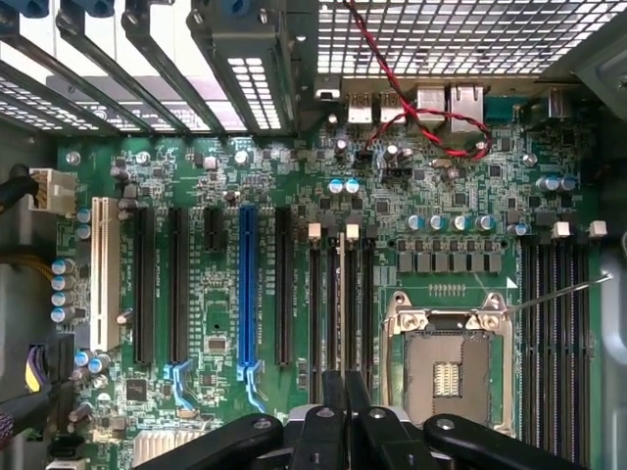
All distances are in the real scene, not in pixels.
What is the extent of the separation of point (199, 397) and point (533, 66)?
250 mm

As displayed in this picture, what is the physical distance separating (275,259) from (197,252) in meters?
0.05

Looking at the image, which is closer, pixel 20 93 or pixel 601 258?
pixel 20 93

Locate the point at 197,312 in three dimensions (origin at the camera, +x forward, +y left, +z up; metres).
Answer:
(0.227, 0.068, -0.043)

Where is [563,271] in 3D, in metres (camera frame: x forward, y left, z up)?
(0.221, -0.145, -0.019)

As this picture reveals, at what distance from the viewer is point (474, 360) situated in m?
0.22

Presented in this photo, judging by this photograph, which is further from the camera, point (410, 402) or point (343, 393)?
point (410, 402)

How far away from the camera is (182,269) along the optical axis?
0.732 ft

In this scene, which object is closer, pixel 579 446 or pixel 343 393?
pixel 343 393

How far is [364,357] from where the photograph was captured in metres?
0.22

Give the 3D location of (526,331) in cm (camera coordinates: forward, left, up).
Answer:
(21.9, -12.3, -5.3)

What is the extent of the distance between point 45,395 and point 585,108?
12.72 inches

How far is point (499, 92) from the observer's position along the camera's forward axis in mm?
209

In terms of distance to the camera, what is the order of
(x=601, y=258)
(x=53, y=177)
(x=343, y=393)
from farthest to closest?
(x=601, y=258), (x=53, y=177), (x=343, y=393)

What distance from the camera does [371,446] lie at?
0.09 m

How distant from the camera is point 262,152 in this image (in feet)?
0.75

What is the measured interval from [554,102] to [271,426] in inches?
8.35

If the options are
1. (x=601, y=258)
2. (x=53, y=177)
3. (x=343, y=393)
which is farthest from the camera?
(x=601, y=258)

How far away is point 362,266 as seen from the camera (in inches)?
8.87

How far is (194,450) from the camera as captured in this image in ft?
0.27

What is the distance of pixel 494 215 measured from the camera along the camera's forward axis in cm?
22.7

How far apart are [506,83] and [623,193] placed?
91 millimetres

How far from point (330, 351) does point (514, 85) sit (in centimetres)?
17.5
